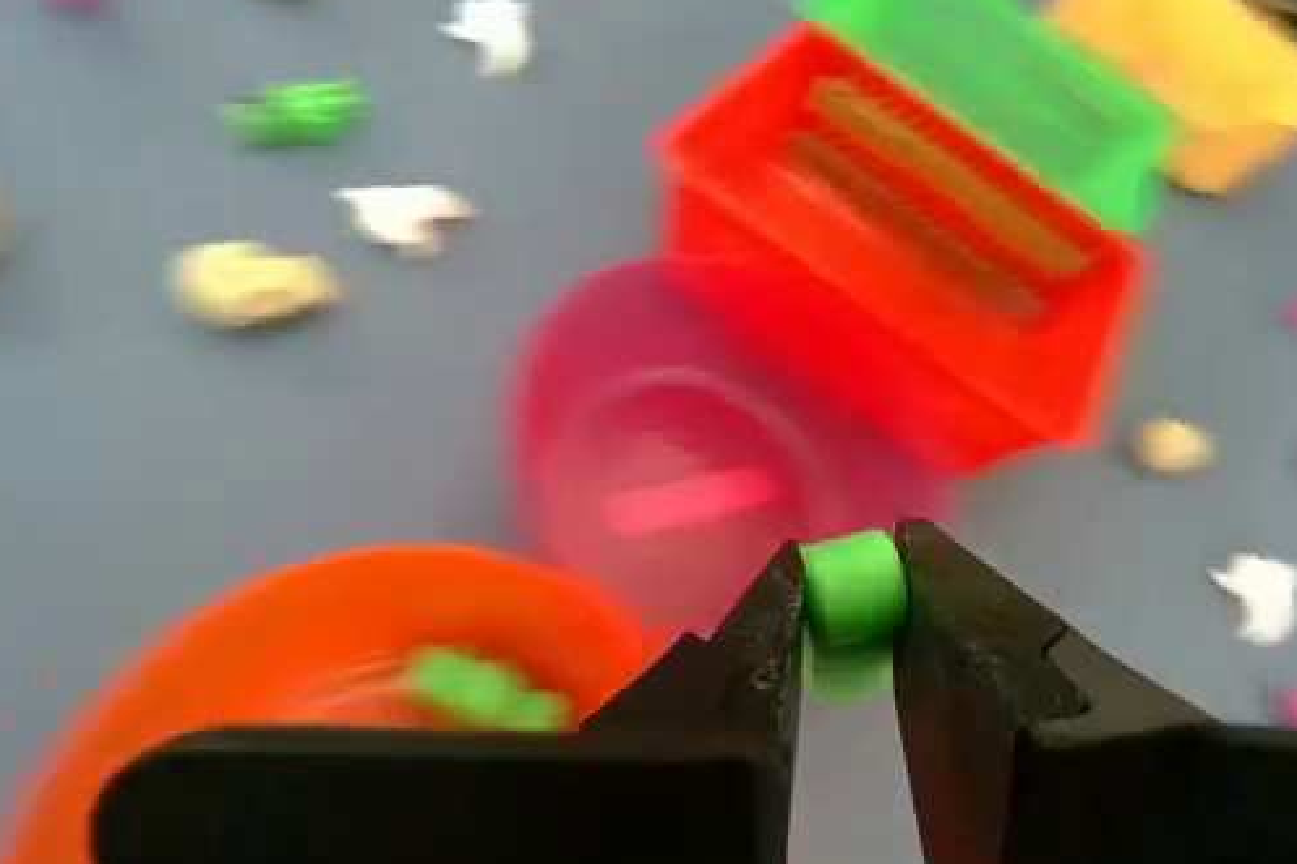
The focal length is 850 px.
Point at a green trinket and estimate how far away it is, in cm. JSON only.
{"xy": [849, 586], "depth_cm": 8.9}
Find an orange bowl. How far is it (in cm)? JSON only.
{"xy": [285, 698], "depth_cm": 17.4}
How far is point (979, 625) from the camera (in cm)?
7.4
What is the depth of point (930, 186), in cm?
32.4
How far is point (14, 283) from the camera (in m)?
0.217
